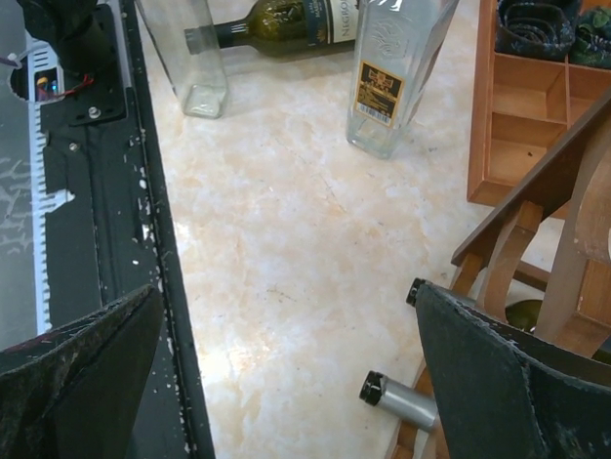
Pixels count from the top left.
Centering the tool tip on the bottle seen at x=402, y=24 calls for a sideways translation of 3.3 inches to the right.
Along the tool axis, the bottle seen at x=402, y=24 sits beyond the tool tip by 10.2 inches.
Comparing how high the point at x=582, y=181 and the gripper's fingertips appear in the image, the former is higher.
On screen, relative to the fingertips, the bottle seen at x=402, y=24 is higher.
